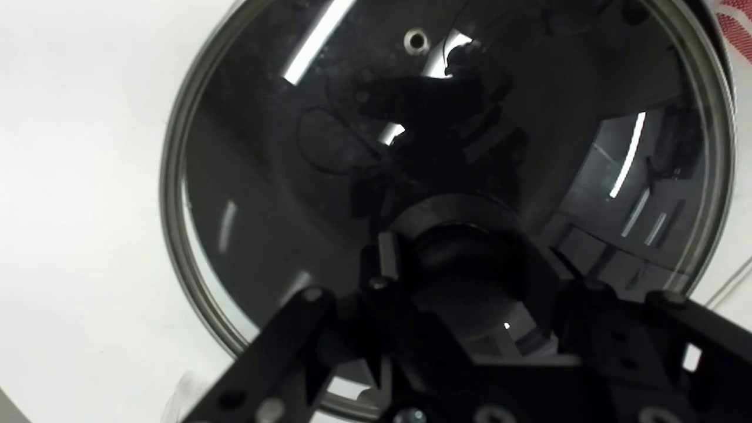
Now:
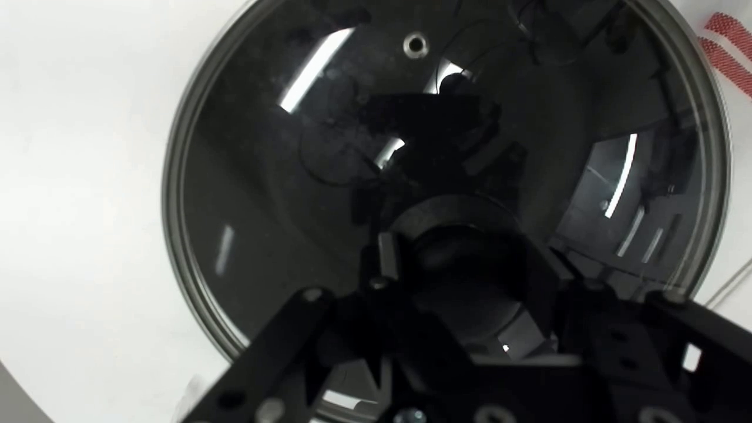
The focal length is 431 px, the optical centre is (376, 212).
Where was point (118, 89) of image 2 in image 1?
[114, 62]
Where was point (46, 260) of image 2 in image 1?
[32, 247]
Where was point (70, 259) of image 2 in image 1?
[57, 247]
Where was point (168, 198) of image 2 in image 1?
[172, 159]
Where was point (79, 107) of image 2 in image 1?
[72, 81]
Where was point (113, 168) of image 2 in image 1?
[107, 148]
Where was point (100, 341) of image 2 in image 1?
[87, 336]
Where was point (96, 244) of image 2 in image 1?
[86, 230]
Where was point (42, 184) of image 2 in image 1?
[30, 164]
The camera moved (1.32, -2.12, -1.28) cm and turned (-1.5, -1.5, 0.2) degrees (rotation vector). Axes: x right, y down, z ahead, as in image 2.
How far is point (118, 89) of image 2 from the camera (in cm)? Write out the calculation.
In image 1: (114, 62)
Lens distortion: small
With the camera's turn undone = (114, 62) rotated by (1.5, 1.5, -0.2) degrees = (126, 53)
Parallax in y = 53 - 89 = -36 px
Pixels from centre = 53 - 212 = -159 px
Depth = (focal length × move down - pixels from centre × move ahead) / parallax = (431 × (-2.12) - (-159) × (-1.28)) / (-36) = (-913.72 - 203.52) / (-36) = -1117.24 / (-36) = 31.0 cm
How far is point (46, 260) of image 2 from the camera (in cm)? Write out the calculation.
In image 1: (32, 247)
Lens distortion: small
With the camera's turn undone = (32, 247) rotated by (1.5, 1.5, -0.2) degrees = (51, 236)
Parallax in y = 236 - 260 = -24 px
Pixels from centre = 236 - 212 = 24 px
Depth = (focal length × move down - pixels from centre × move ahead) / parallax = (431 × (-2.12) - 24 × (-1.28)) / (-24) = (-913.72 - (-30.72)) / (-24) = -883 / (-24) = 36.8 cm
